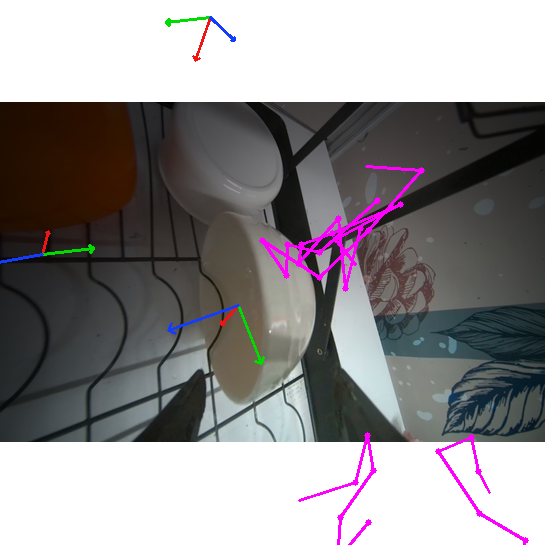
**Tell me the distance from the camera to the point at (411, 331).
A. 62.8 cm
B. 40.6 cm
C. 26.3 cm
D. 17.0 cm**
B. 40.6 cm

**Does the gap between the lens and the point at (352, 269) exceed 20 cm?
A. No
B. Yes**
B. Yes

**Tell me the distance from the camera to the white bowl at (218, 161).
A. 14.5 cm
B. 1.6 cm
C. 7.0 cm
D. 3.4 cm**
A. 14.5 cm

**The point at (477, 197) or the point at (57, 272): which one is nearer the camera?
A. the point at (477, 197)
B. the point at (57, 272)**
B. the point at (57, 272)

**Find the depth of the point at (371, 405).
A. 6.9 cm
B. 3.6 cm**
A. 6.9 cm

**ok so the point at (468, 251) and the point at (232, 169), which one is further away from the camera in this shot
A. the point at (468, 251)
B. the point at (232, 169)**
A. the point at (468, 251)

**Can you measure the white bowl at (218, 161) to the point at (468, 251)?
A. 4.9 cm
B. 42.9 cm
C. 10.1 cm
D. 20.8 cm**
B. 42.9 cm

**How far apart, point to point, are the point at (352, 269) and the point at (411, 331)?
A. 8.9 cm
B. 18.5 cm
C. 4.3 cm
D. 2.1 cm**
B. 18.5 cm

